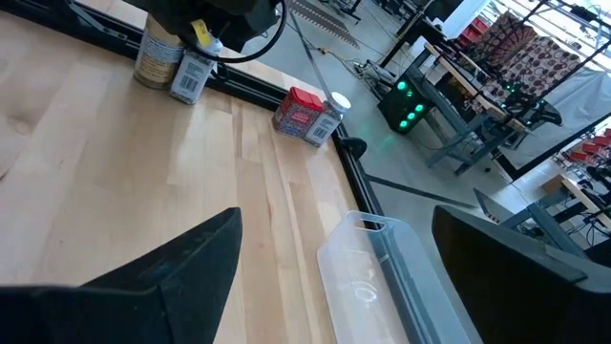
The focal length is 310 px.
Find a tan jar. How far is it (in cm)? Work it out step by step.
Pixel: (155, 55)
Edge pixels: (140, 48), (179, 58)
Apparent size = √((179 - 140)² + (58 - 48)²) = 40 px
Real size ≈ 5.5 cm
Depth = focal length · real size / apparent size = 310 · 5.5 / 40 = 42.6 cm
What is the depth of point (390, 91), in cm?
370.3
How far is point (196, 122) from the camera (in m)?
0.486
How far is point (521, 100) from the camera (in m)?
3.189
